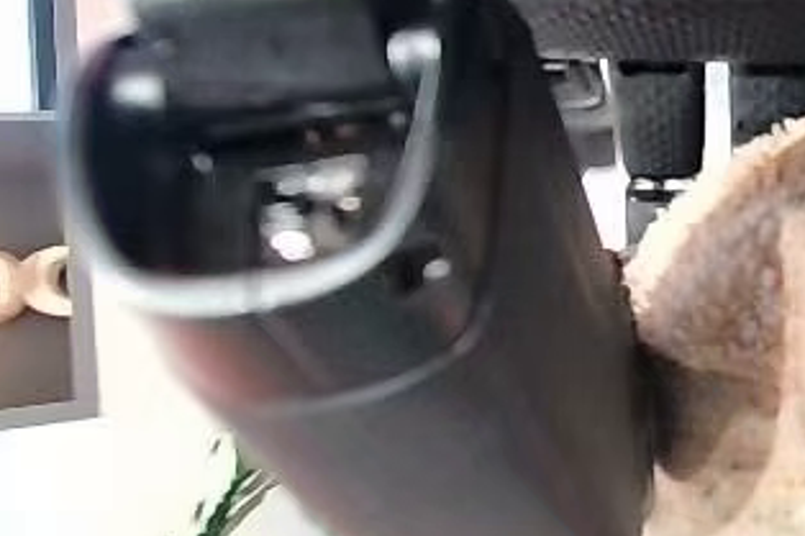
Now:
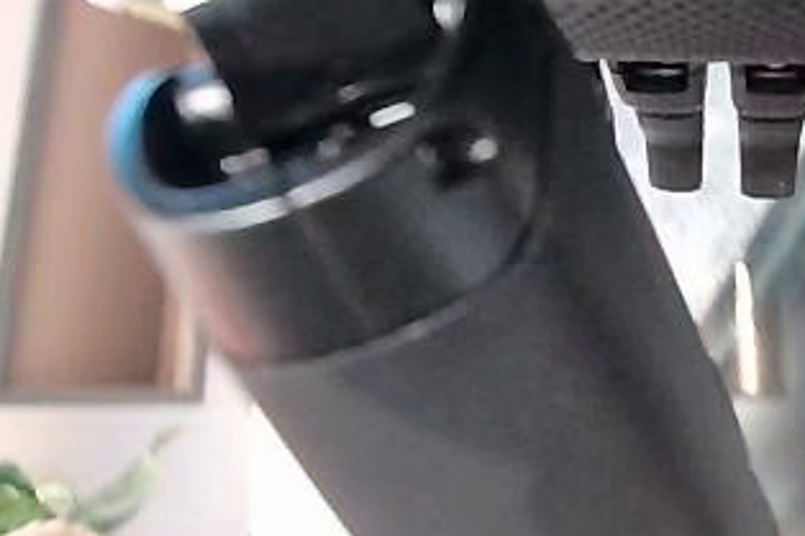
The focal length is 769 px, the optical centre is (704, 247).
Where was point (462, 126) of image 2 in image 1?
on the gripper
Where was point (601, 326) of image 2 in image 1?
on the gripper
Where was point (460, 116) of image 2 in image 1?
on the gripper
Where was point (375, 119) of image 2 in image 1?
moved
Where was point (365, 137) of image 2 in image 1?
moved
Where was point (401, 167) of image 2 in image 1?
moved
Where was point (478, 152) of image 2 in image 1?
on the gripper
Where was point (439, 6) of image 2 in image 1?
on the gripper
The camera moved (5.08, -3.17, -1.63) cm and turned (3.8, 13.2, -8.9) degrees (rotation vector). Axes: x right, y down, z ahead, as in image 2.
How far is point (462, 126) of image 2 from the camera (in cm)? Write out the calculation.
Same point in image 1: it moves with the camera, so can't triangulate
Depth by eye ~ 7.5 cm
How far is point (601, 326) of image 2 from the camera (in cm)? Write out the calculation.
Same point in image 1: it moves with the camera, so can't triangulate
Depth by eye ~ 9.8 cm
